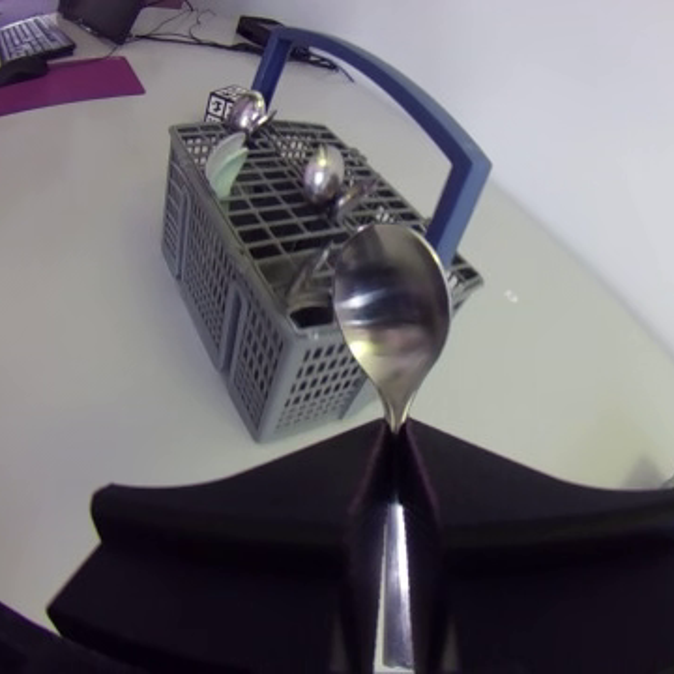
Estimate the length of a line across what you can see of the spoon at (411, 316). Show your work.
Real size ~ 2.6 cm
Edge pixels: (349, 344), (448, 300)
Size in pixels = sqrt((448 - 349)**2 + (344 - 300)**2) = 108 px
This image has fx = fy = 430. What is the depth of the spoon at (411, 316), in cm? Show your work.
Distance = focal length * real size / size in pixels = 430 * 2.6 / 108 = 10.4 cm
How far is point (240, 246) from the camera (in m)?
0.206
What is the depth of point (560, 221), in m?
0.726
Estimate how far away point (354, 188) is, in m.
0.240
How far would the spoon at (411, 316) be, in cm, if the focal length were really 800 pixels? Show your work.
Distance = focal length * real size / size in pixels = 800 * 2.6 / 108 = 19.3 cm
